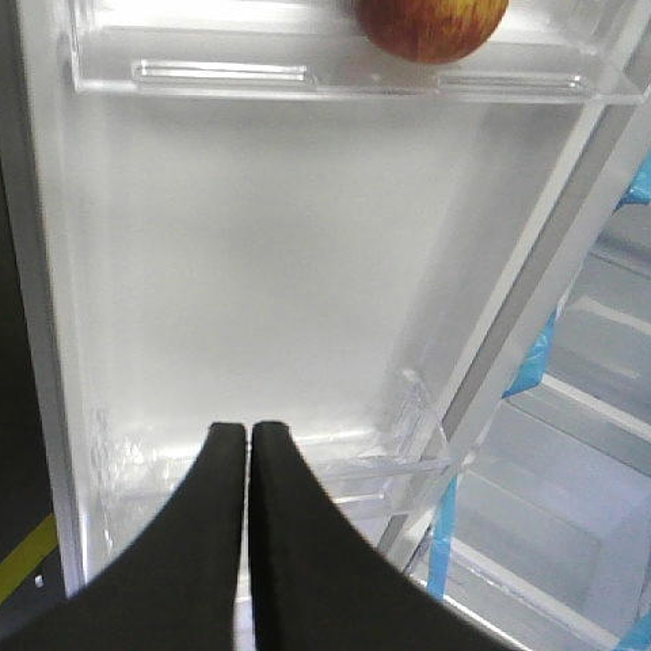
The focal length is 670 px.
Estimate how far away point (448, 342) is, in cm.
50.3
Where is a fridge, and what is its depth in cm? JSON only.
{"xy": [277, 220], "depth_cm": 44.8}
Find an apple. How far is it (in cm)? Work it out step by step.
Pixel: (419, 30)
Edges: (365, 31), (492, 31)
Size in pixels = 492 − 365 = 127 px
Actual size ≈ 6.2 cm
Distance = focal length × actual size / size in pixels = 670 × 6.2 / 127 = 32.7 cm
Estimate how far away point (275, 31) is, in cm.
32.5
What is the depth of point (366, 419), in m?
0.581
